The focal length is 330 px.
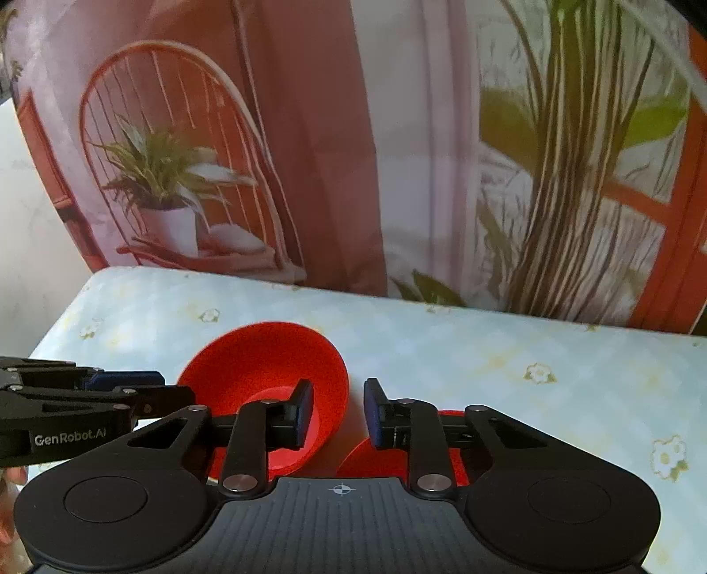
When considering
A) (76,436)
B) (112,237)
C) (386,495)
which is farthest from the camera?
(112,237)

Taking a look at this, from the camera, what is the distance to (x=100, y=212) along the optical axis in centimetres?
51.3

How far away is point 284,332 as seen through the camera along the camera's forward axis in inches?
8.73

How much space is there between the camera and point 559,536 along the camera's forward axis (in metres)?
0.035

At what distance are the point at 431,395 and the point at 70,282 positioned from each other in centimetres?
109.1

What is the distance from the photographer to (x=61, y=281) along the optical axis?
761 millimetres

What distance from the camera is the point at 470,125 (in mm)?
219

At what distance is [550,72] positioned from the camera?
155 mm

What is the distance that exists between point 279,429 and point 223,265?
1.345ft

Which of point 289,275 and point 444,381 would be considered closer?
point 444,381

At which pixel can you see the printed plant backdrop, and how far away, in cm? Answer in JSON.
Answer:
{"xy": [397, 155], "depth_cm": 26.6}

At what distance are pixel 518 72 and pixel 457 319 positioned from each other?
0.216m

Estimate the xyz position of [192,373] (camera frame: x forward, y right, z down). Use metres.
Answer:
(0.207, -0.100, 0.045)

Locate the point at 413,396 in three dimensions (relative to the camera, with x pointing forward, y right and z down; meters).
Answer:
(0.226, 0.053, 0.063)

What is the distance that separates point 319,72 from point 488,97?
0.140 meters

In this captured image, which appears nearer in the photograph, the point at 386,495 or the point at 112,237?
the point at 386,495

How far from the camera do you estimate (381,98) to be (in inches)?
9.08

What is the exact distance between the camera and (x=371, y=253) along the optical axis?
0.362m
